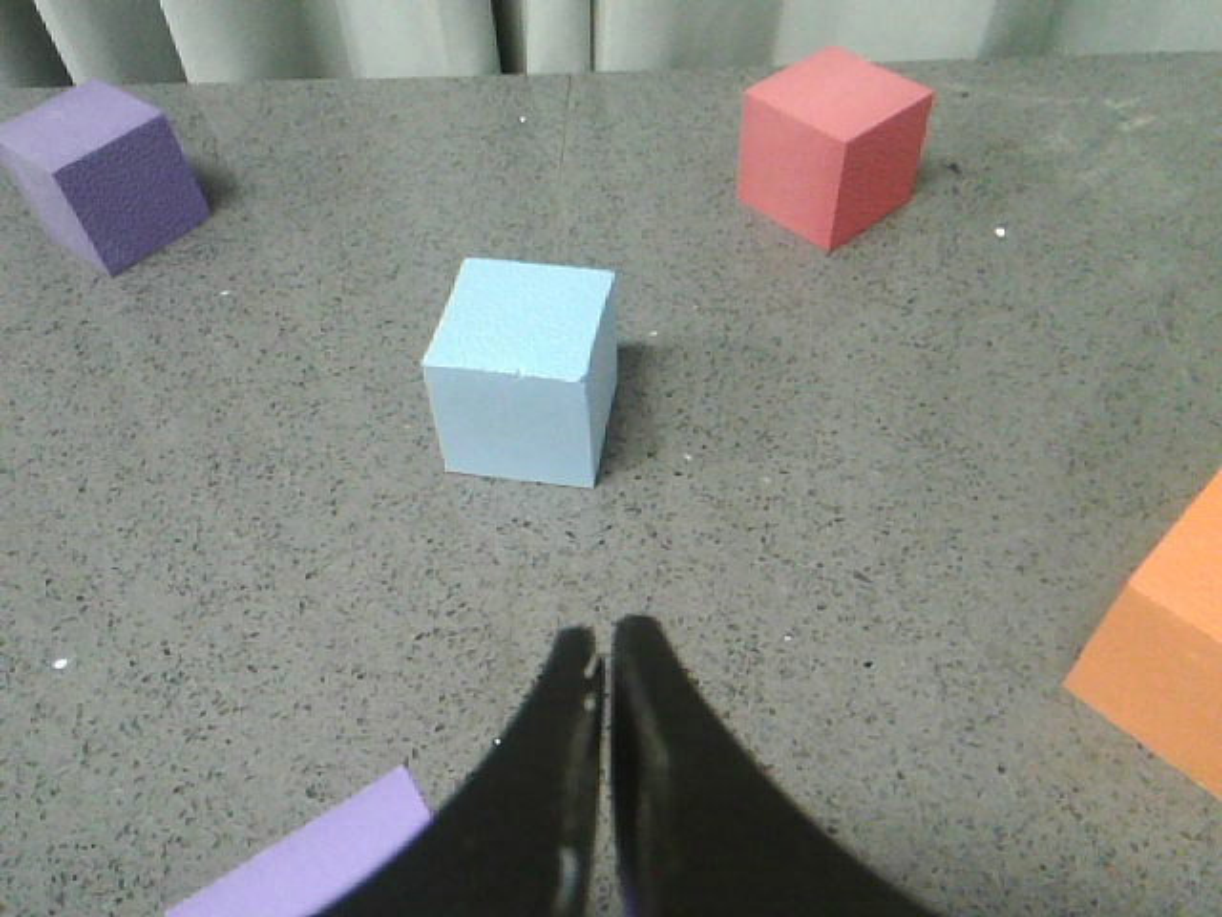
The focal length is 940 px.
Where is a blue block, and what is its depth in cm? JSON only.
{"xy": [520, 362], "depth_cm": 32.6}
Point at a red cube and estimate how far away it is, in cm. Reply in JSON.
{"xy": [833, 125], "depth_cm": 41.3}
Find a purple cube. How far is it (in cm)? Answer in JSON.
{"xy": [96, 161], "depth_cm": 43.1}
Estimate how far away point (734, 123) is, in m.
0.526
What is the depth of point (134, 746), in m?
0.306
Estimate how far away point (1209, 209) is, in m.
0.457
